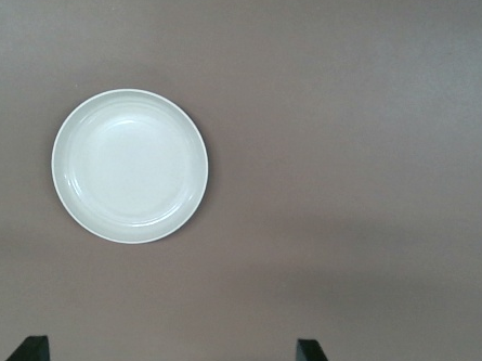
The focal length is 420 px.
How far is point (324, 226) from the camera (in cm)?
57.7
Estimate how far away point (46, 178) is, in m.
0.561
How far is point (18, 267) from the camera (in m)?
0.586
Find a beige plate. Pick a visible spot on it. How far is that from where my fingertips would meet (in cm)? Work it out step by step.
Where the fingertips would meet: at (176, 348), depth ≈ 16.4 cm
Beige plate: at (131, 165), depth ≈ 55.3 cm
Forward = object depth - fingertip depth = 55.3 - 16.4 = 38.9 cm
Right of the fingertips ≈ -8.5 cm
Down from the fingertips ≈ -10.0 cm
Distance = √(forward² + right² + down²) = √(38.9² + (-8.5)² + (-10.0)²) = 41.1 cm
